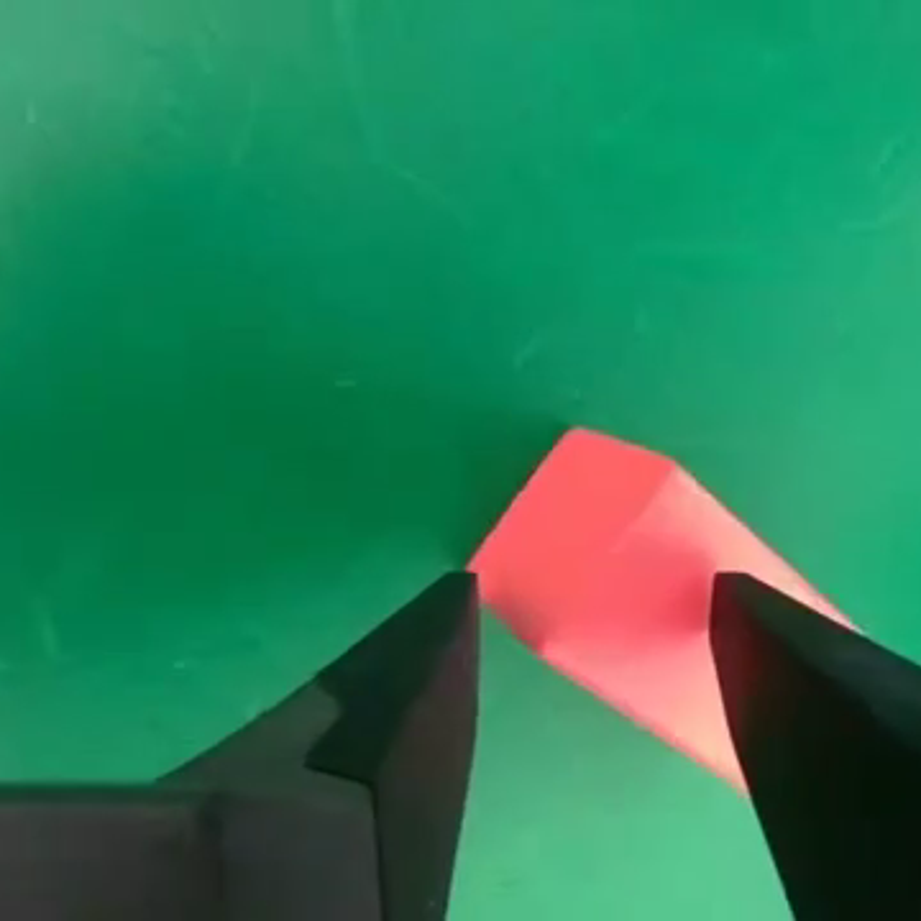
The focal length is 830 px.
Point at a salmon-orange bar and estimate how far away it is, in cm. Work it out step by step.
Position in the image: (610, 546)
Opposite edges: (595, 691), (720, 504)
Span in the image = sqrt((720 - 595)^2 + (691 - 504)^2) = 225 px
Physical span ≈ 3.0 cm
Depth = focal length * physical span / span in the image = 830 * 3.0 / 225 = 11.1 cm
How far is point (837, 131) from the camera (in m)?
0.149
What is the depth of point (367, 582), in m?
0.132
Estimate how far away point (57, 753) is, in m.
0.119
